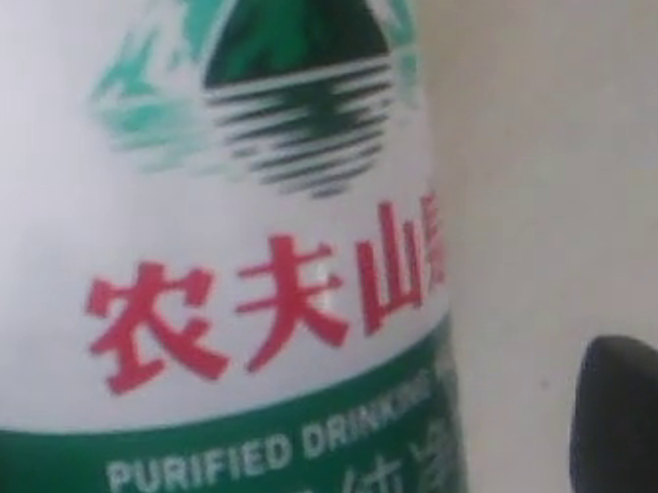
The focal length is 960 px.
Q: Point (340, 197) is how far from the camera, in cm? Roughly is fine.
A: 9 centimeters
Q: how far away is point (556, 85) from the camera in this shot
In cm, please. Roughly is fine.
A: 15 centimeters
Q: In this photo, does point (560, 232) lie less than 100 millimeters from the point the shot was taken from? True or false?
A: false
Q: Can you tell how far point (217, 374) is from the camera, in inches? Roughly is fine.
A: 4 inches
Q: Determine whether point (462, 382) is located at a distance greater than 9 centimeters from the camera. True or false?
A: true
